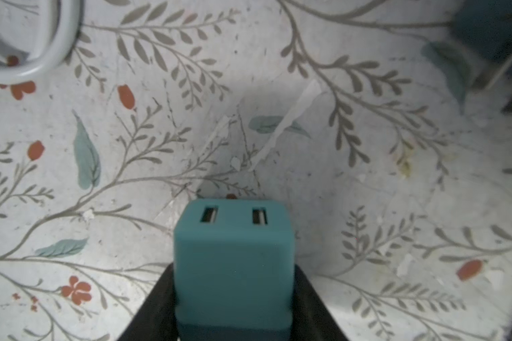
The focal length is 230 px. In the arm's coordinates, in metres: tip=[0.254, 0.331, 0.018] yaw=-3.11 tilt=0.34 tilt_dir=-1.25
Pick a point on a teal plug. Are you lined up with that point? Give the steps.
Teal plug: at (233, 266)
Where the gripper would land: (232, 277)
Offset right in the picture ≈ 0.003 m
Offset up in the picture ≈ 0.017 m
Picture right, in the arm's axes = (cos(yaw), sin(yaw)) = (cos(-3.11), sin(-3.11)) = (-1.000, -0.032)
Picture up, in the arm's axes = (-sin(yaw), cos(yaw)) = (0.032, -1.000)
Move = offset right * picture right + offset up * picture up = 0.003 * (-1.000, -0.032) + 0.017 * (0.032, -1.000) = (-0.002, -0.017) m
Goal = tip + move = (0.254, 0.331) + (-0.002, -0.017) = (0.252, 0.314) m
Distance to move = sqrt((-0.002)^2 + (-0.017)^2) = 0.017 m
Lined up (within 0.02 m)? 0.017 < 0.02, so yes
